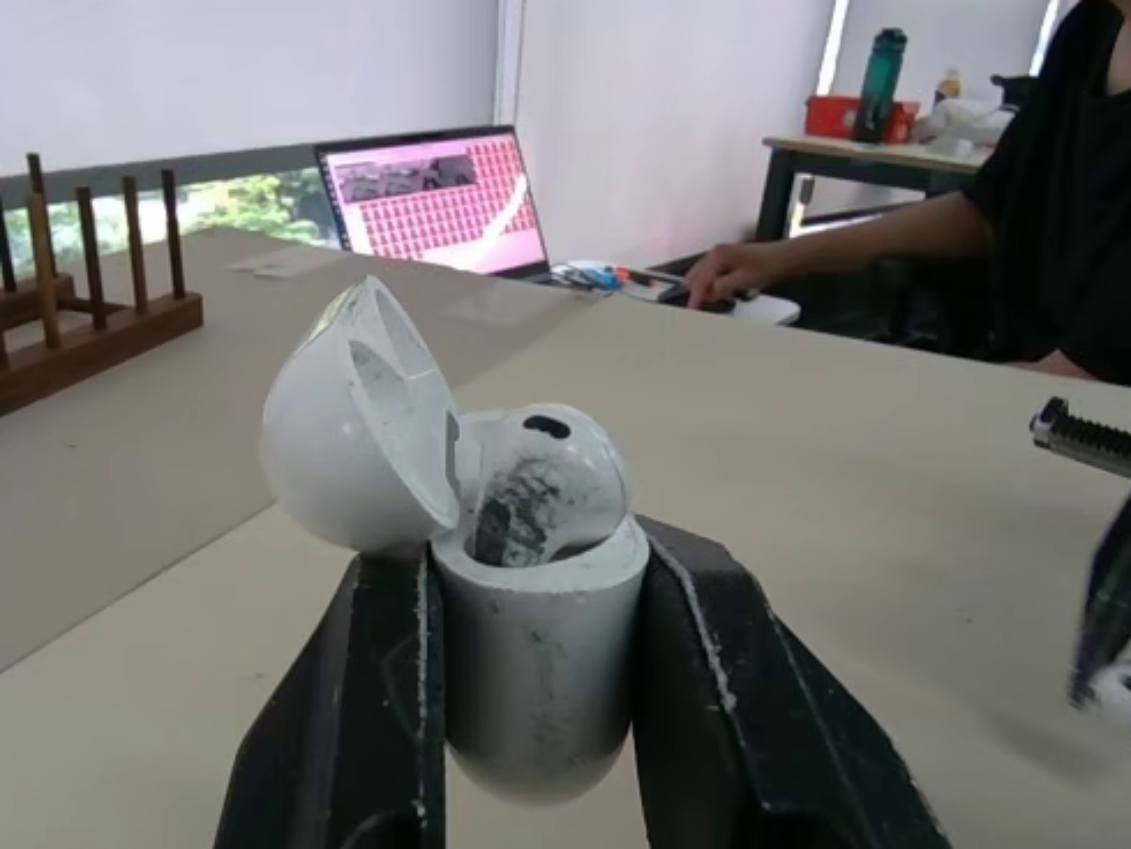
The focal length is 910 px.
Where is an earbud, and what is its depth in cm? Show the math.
Pixel: (552, 478)
Opposite edges: (478, 486), (626, 486)
Span in the image = 626 - 478 = 148 px
Actual span ≈ 1.4 cm
Depth = focal length * actual span / span in the image = 910 * 1.4 / 148 = 8.6 cm
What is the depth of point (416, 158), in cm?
107.0
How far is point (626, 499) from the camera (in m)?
0.089
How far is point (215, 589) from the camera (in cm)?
30.1
